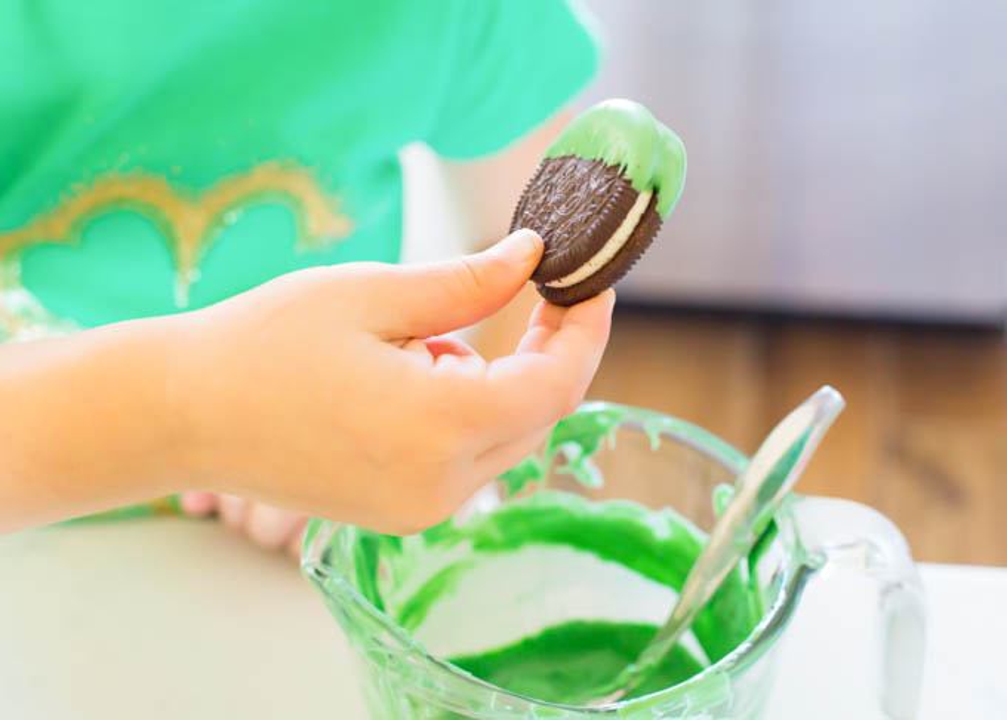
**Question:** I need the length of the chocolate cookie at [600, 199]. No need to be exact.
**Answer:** 5cm

